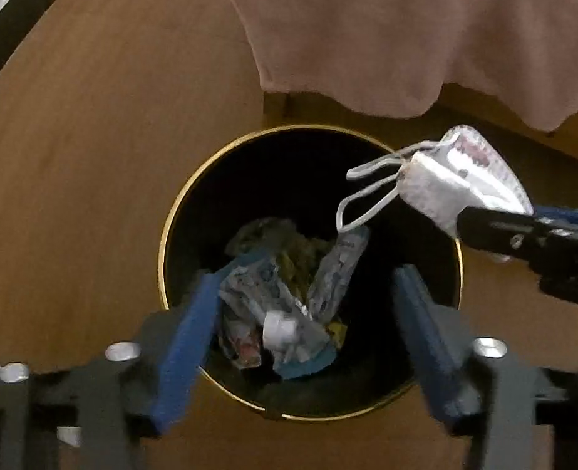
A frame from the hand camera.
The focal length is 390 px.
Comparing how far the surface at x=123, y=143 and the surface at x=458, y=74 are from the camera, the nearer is the surface at x=458, y=74.
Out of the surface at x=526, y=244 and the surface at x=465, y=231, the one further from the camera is the surface at x=465, y=231.
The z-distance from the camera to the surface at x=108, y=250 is 21.7 inches.
